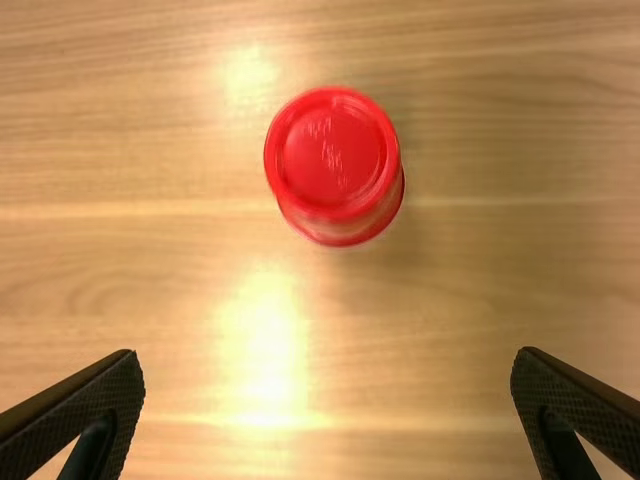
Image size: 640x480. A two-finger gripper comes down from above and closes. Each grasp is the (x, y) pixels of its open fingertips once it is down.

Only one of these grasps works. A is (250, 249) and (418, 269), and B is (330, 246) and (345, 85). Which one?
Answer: B

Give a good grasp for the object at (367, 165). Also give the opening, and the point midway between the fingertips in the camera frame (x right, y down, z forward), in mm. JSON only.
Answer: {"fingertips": [[257, 190], [411, 142]], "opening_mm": 84, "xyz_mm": [5, -38, 206]}

